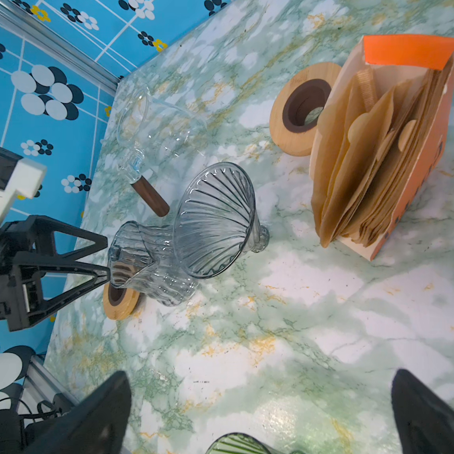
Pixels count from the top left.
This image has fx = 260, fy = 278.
**Question:** Approach-axis distance from fingertips to the brown paper filters at (365, 173), please.
A. 12.2 centimeters B. 6.3 centimeters
**Answer:** A.

**Question:** Left or right: where is the brown paper filters at (365, 173) relative to the jaws?
A. left B. right
**Answer:** B.

